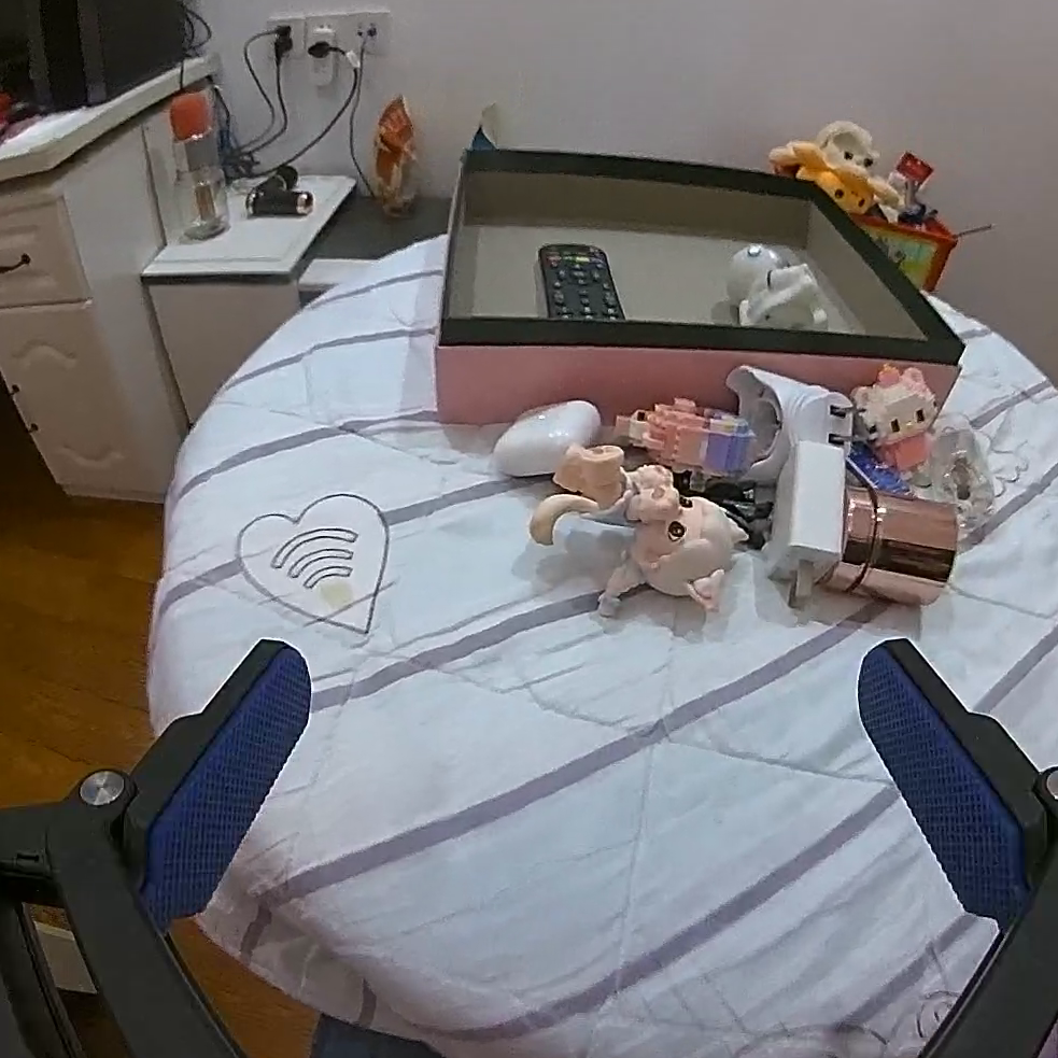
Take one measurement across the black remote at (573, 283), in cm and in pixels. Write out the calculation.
True span ≈ 4.3 cm
Edges: (541, 283), (612, 283)
Span in pixels = 612 - 541 = 71 px
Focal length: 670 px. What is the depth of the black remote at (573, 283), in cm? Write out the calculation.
Distance = focal length × true span / span in pixels = 670 × 4.3 / 71 = 40.6 cm
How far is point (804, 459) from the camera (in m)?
0.265
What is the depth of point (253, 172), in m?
1.163
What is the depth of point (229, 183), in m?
1.154
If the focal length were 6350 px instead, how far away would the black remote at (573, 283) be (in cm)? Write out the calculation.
Distance = focal length × true span / span in pixels = 6350 × 4.3 / 71 = 384.6 cm
